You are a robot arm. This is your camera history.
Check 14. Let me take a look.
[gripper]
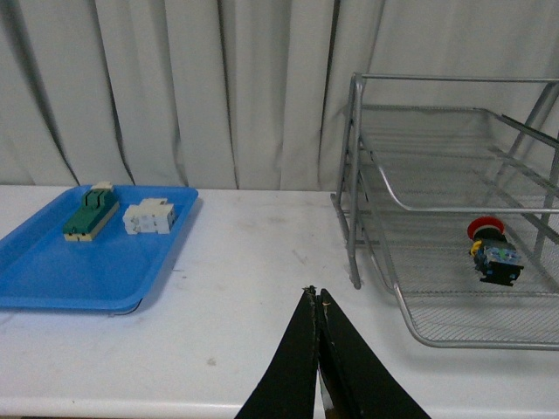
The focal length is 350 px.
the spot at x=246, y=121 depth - 642 millimetres
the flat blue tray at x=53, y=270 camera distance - 509 millimetres
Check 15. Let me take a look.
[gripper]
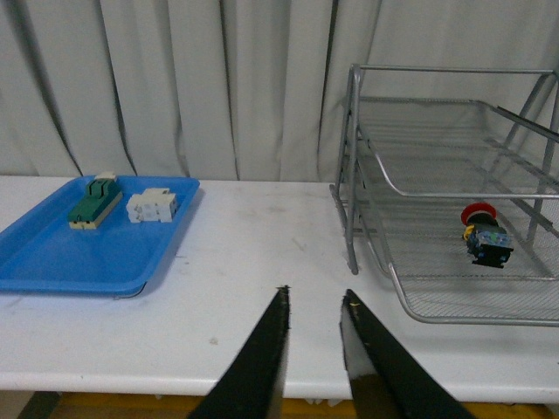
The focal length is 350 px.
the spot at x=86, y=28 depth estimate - 579 millimetres
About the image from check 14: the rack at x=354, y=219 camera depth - 497 millimetres
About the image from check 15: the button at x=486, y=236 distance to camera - 364 millimetres
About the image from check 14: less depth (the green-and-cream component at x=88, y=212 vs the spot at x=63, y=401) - the spot at x=63, y=401
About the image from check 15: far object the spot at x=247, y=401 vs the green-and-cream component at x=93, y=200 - the green-and-cream component at x=93, y=200
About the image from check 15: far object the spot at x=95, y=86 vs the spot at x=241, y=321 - the spot at x=95, y=86
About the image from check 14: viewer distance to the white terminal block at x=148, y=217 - 580 millimetres
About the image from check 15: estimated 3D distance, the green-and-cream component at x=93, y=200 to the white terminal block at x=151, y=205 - 116 millimetres
